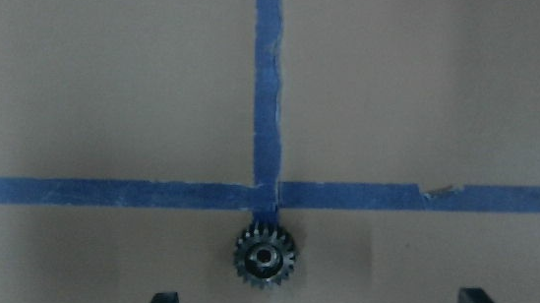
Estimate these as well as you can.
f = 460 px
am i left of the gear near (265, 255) no
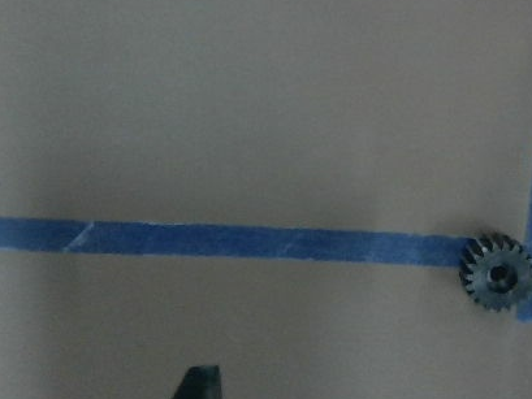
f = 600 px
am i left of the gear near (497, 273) yes
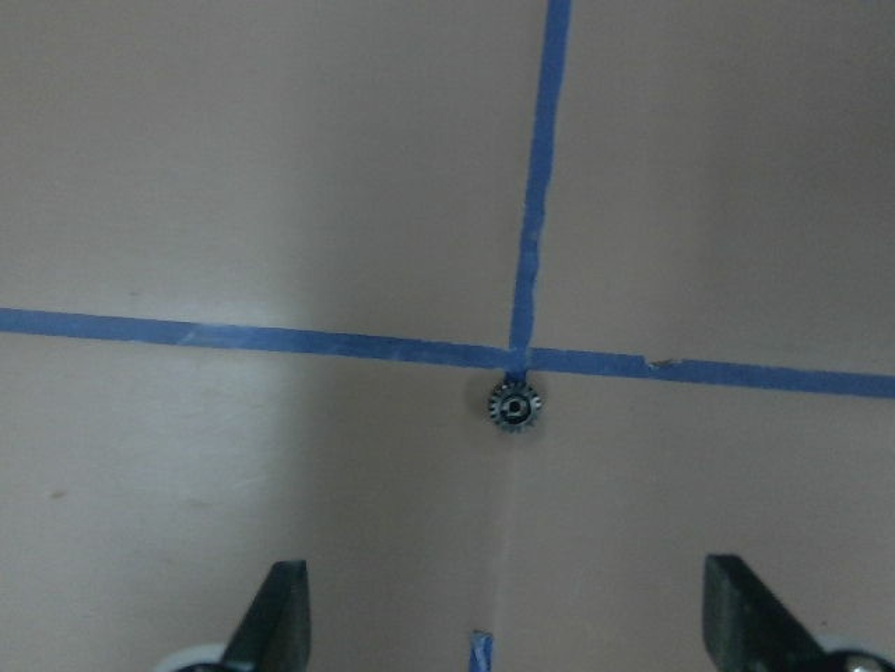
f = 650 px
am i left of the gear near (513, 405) yes
